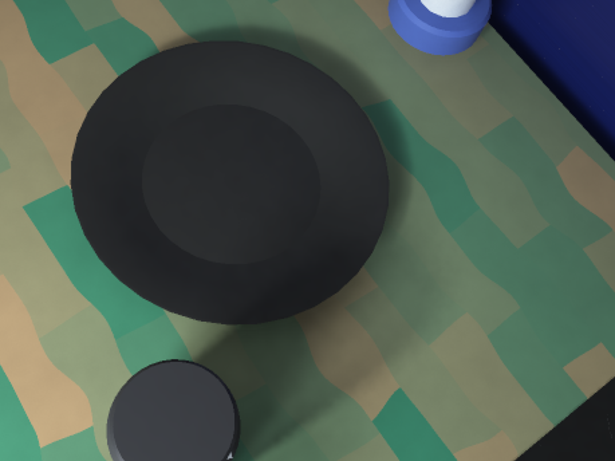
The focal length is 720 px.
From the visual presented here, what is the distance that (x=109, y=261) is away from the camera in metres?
0.556

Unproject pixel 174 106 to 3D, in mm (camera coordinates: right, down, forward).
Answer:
(-117, -110, 637)

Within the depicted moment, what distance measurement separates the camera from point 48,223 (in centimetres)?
58.1

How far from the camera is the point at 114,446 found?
401 millimetres

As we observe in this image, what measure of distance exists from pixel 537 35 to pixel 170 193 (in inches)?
16.24

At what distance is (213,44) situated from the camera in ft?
2.144

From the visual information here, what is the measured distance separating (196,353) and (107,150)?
18.6 centimetres

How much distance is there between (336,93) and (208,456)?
36.4 centimetres

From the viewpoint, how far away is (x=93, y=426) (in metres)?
0.526

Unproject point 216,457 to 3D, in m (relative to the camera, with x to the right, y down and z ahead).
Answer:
(-0.052, 0.129, 0.408)

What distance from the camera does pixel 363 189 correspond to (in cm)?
62.7

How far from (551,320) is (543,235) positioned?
0.262ft

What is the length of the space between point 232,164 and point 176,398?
26.2cm

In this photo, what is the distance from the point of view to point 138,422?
40.8cm

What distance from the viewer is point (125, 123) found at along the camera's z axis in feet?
2.020

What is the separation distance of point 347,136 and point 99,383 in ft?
0.976

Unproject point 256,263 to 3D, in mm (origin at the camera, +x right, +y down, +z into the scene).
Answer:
(-42, 27, 595)

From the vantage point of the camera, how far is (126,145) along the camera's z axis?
0.611 metres
